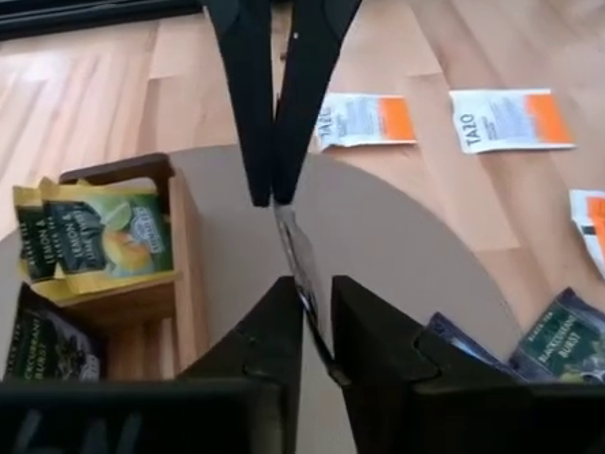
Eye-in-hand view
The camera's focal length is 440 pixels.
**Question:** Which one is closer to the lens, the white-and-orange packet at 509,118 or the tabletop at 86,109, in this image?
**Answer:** The white-and-orange packet, by the look of it.

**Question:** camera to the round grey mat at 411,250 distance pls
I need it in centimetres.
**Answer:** Depth: 29 centimetres.

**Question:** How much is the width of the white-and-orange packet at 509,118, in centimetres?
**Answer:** I'd estimate 9 centimetres.

